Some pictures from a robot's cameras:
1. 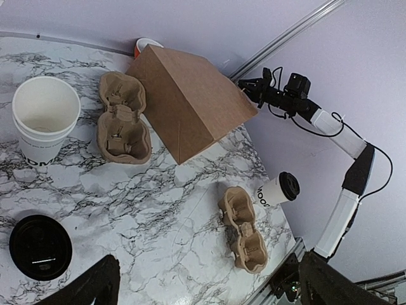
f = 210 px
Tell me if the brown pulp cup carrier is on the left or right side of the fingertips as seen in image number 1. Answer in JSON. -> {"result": "left"}
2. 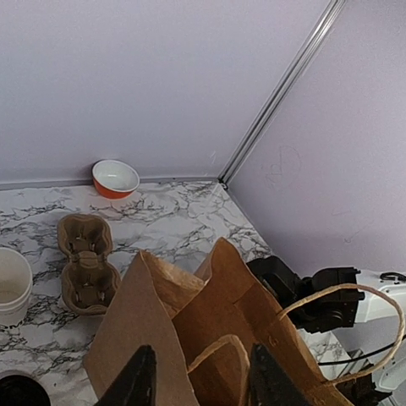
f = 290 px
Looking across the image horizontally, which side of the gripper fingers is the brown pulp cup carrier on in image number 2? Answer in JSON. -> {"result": "left"}
